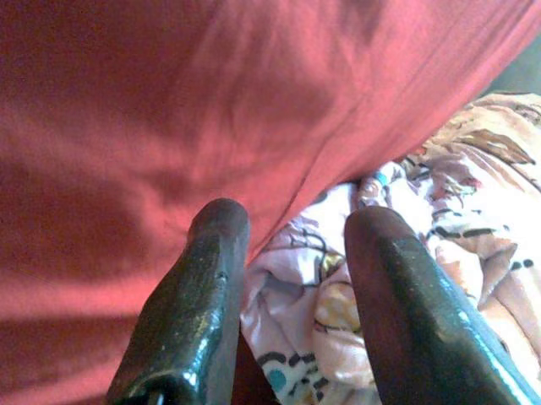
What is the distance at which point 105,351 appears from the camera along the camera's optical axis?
0.195m

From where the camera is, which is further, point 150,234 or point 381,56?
point 381,56

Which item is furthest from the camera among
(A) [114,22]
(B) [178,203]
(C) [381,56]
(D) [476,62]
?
(D) [476,62]

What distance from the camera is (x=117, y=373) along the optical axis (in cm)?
5.6

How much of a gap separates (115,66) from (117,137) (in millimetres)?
21

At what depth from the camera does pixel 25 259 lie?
0.350 ft

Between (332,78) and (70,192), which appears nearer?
(70,192)

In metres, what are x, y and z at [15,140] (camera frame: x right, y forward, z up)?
(-0.060, 0.079, 0.015)

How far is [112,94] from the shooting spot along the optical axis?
86mm

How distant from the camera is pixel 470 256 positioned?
1.240ft

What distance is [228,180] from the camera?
0.156 meters

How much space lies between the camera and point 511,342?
0.391 metres

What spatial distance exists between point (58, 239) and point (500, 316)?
0.482 meters

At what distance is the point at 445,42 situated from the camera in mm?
249

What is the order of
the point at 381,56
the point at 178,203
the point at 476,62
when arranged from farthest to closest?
the point at 476,62 → the point at 381,56 → the point at 178,203

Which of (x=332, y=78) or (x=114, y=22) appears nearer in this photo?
(x=114, y=22)

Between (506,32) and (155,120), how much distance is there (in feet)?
1.449

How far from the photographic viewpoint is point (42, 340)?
0.469 ft

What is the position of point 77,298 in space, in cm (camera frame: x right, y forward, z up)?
(-7.8, 13.7, -3.8)

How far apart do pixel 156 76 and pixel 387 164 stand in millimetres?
519

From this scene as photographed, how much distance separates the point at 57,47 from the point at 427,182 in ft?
2.159

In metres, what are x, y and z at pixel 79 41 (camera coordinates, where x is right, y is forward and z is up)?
(-0.041, 0.072, 0.035)
